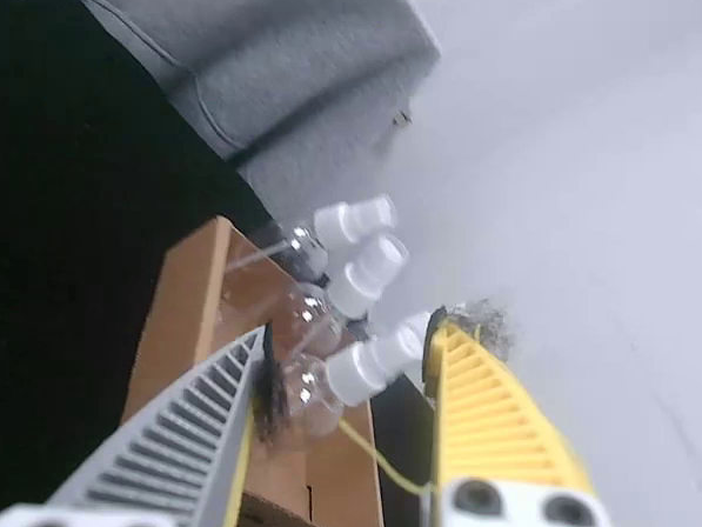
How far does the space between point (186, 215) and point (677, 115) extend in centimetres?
128.0

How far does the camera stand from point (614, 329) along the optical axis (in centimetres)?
107.7

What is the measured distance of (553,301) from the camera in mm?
1174

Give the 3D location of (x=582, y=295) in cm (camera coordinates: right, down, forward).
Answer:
(48.9, 6.8, 114.7)

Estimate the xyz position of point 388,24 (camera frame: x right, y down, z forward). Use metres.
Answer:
(0.044, -0.284, 0.635)

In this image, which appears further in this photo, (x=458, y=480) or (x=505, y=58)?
(x=505, y=58)

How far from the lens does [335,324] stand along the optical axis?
26.7 cm

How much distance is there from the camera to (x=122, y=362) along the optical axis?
0.28 meters

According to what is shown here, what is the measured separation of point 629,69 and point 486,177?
1.502 ft

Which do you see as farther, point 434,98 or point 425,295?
point 434,98

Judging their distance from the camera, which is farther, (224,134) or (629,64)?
(629,64)

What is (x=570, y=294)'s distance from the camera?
116.3 cm

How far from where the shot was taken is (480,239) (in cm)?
136.6

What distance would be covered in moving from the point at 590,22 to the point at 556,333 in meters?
0.93

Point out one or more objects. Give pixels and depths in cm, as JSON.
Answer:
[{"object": "box", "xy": [195, 301], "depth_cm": 27.8}]

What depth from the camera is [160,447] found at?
3.43 inches

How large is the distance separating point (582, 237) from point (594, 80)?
53.2cm

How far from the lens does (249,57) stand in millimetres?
631
